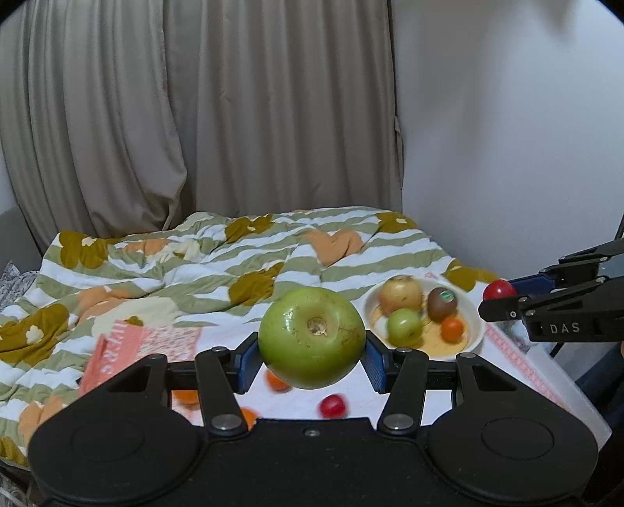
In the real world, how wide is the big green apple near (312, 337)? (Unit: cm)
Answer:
Roughly 5 cm.
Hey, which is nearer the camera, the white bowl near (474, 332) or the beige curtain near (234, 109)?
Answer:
The white bowl is nearer.
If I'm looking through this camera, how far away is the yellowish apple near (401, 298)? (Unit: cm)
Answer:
It's 43 cm away.
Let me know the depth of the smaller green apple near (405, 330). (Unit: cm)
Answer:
Looks like 38 cm.
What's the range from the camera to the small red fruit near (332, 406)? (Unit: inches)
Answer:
Depth: 12 in.
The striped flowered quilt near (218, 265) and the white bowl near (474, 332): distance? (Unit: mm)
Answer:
Around 846 mm, point to point.
